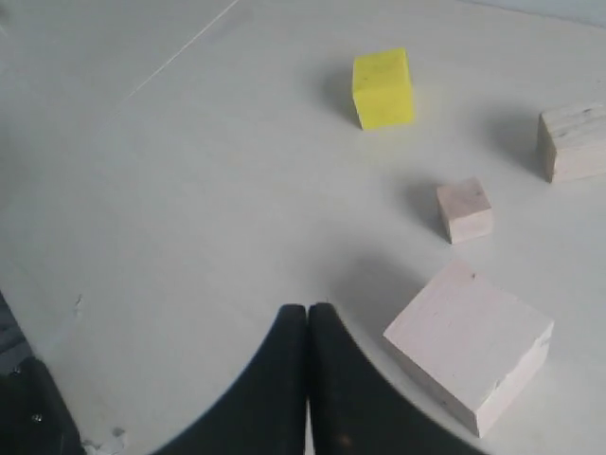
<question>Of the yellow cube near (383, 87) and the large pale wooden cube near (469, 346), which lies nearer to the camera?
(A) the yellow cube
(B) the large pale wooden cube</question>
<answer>(B) the large pale wooden cube</answer>
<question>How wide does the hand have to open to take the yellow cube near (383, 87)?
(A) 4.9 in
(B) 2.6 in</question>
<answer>(B) 2.6 in</answer>
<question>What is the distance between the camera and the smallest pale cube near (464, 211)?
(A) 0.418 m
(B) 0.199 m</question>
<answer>(A) 0.418 m</answer>
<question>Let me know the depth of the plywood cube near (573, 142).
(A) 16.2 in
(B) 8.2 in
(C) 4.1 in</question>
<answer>(A) 16.2 in</answer>
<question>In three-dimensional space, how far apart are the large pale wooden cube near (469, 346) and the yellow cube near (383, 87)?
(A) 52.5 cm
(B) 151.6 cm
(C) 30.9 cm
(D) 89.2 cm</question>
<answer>(C) 30.9 cm</answer>
